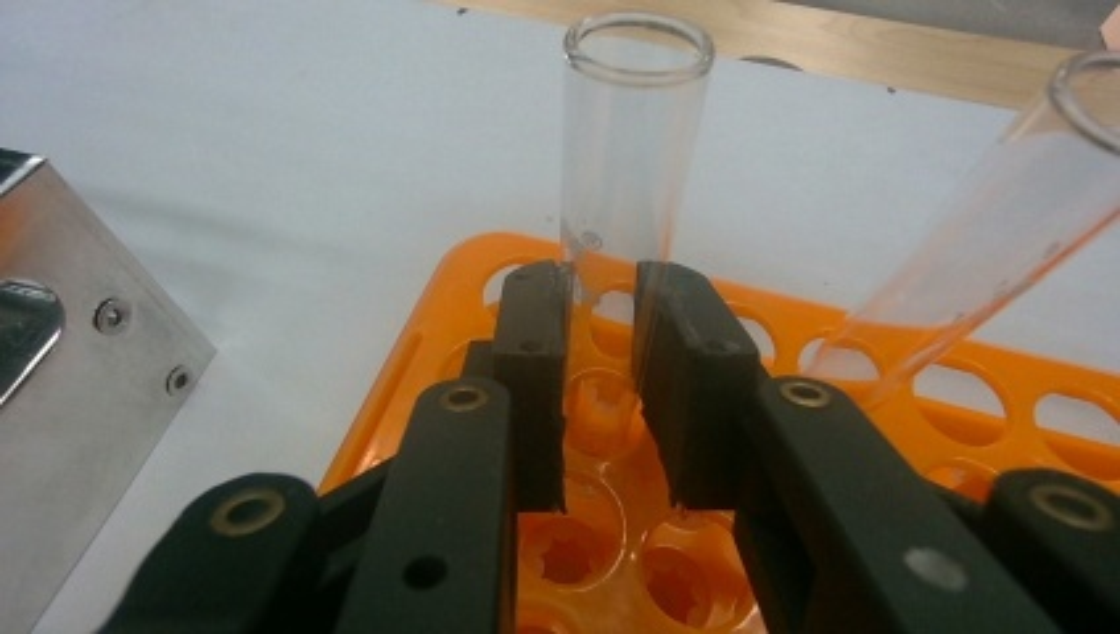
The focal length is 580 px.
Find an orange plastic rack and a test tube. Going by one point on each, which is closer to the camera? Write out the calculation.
Orange plastic rack: at (627, 563), depth ≈ 9.5 cm
Test tube: at (1036, 199), depth ≈ 6.3 cm
Depths: 6.3 < 9.5
Closer to the camera: test tube
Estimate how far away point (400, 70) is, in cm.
25.1
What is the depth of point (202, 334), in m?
0.17
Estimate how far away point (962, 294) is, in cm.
7.6
